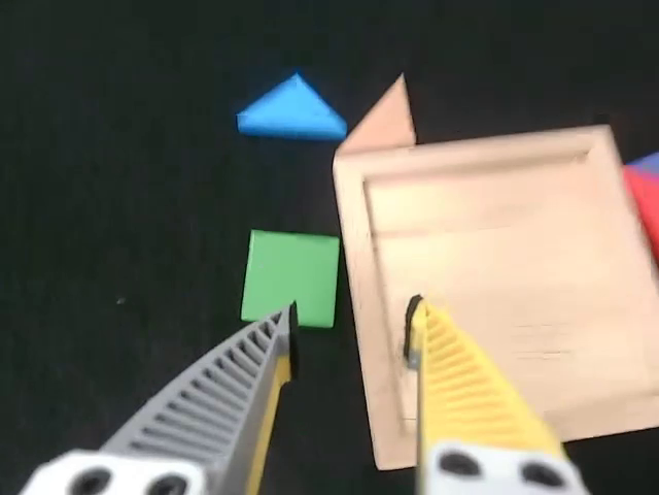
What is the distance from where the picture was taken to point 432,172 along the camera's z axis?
7.78 inches

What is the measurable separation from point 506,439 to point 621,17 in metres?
0.227

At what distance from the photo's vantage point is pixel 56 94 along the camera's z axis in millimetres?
205

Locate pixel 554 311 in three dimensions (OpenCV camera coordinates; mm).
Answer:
(93, 28, 185)

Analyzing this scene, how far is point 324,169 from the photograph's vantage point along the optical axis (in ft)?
0.651

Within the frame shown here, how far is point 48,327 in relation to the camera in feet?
0.592

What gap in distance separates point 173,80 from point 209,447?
0.172 metres

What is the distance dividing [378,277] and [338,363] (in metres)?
0.037

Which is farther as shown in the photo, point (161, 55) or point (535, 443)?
point (161, 55)

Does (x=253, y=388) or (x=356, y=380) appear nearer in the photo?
(x=253, y=388)

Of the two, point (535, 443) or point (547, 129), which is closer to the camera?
point (535, 443)

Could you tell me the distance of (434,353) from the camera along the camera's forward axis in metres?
0.108

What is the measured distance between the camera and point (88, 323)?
181 millimetres

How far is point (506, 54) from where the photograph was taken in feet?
0.704

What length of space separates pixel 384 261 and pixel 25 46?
0.612ft

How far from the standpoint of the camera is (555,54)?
8.46 inches

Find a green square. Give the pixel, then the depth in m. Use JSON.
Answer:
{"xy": [290, 276], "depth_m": 0.179}

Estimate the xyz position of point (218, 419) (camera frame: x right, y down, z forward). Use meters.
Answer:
(-0.018, 0.033, 0.087)
